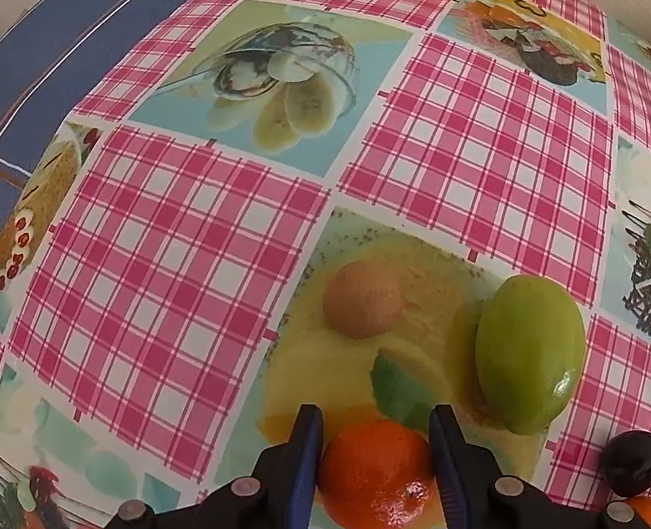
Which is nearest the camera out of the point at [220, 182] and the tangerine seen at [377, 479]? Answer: The tangerine seen at [377, 479]
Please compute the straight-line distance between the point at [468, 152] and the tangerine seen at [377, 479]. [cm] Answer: 14 cm
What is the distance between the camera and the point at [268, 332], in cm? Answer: 14 cm
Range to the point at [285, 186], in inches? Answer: 6 in
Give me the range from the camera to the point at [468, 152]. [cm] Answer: 16 cm
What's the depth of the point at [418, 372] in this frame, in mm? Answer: 130 mm
